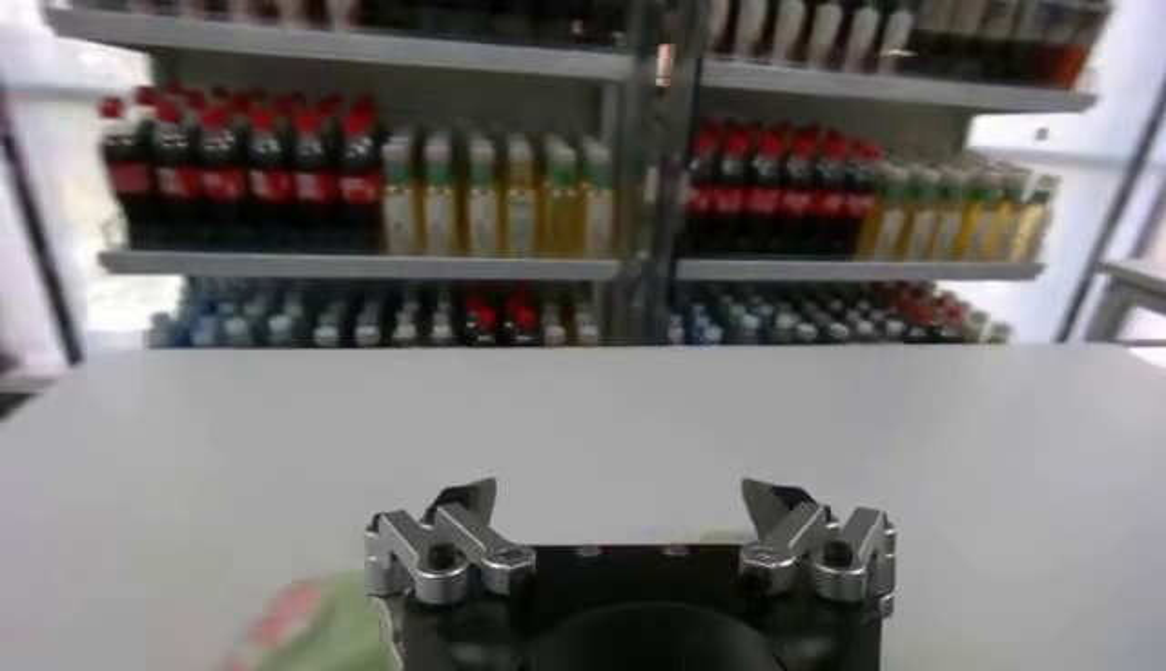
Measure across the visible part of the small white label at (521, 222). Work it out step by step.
True span: about 11.6 cm
Edges: (521, 192), (521, 256)
Apparent span = 256 - 192 = 64 px
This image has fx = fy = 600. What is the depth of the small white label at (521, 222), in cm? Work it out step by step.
Distance = focal length * true span / apparent span = 600 * 11.6 / 64 = 108.8 cm
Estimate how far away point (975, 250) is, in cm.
131.1
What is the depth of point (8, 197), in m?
1.503
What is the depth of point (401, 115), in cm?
126.2
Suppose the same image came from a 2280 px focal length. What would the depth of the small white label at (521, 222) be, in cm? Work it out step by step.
Distance = focal length * true span / apparent span = 2280 * 11.6 / 64 = 413.2 cm
